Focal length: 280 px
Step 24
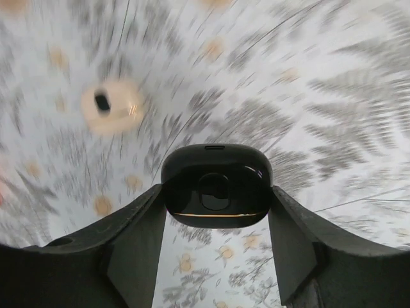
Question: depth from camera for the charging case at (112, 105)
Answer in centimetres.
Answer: 23.4 centimetres.

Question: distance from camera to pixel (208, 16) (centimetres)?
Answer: 22.5 centimetres.

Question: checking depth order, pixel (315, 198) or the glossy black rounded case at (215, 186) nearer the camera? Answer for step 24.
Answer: The glossy black rounded case at (215, 186).

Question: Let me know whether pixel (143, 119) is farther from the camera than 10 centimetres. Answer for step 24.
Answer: Yes.

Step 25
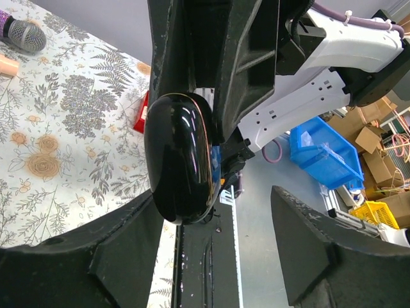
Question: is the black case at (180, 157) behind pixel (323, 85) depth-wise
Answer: No.

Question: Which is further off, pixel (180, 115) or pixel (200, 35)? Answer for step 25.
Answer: Pixel (200, 35).

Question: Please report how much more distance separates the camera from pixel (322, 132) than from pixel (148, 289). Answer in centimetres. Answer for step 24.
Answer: 12.1 centimetres.

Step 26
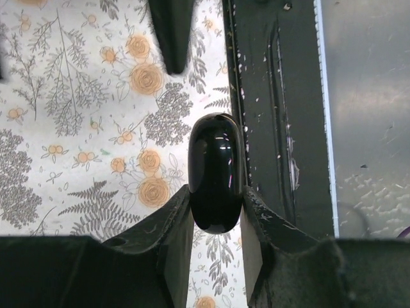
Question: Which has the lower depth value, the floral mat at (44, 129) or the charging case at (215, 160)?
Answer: The charging case.

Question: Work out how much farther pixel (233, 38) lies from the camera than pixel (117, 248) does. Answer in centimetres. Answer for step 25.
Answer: 4.0 centimetres.

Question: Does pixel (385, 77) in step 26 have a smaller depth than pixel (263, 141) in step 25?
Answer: Yes.

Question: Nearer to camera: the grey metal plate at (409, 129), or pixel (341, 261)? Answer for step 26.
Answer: Pixel (341, 261).

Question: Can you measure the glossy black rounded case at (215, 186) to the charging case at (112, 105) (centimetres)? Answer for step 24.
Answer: 14.6 centimetres.

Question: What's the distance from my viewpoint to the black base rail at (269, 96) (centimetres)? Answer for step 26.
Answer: 38.0 centimetres.

